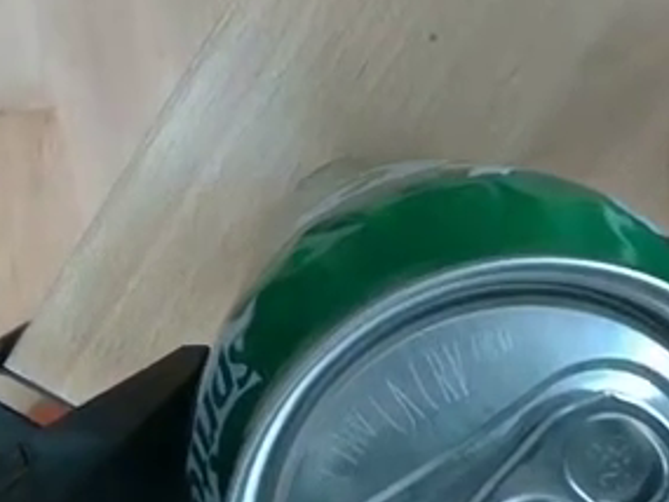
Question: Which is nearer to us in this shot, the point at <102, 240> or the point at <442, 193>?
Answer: the point at <442, 193>

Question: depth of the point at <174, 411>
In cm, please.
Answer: 9.0cm

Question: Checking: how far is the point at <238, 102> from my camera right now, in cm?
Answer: 18.2cm

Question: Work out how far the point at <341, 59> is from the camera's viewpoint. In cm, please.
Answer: 18.1cm

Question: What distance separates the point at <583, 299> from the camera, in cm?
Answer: 7.0cm

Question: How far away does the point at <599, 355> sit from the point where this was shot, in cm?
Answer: 7.0cm

